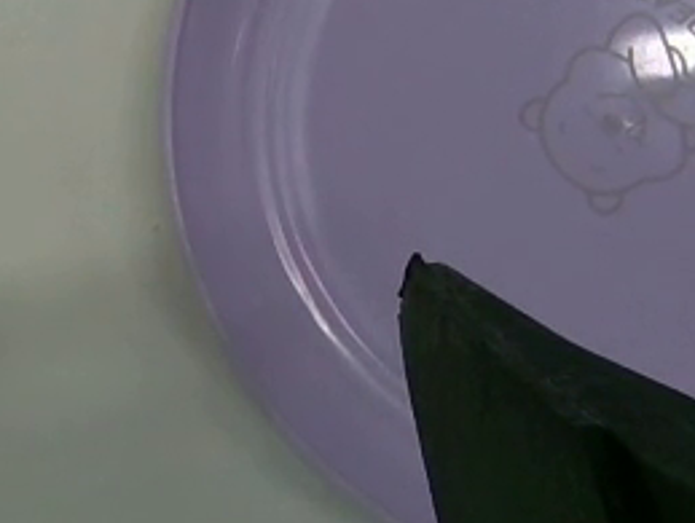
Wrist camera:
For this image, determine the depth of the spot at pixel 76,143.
I'd estimate 0.25 m.
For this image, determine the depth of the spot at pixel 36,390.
I'd estimate 0.26 m.
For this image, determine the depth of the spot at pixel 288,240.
I'd estimate 0.24 m.
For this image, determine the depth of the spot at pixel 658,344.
I'd estimate 0.24 m.
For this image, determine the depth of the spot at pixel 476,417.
I'd estimate 0.12 m.
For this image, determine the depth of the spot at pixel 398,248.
I'd estimate 0.24 m.
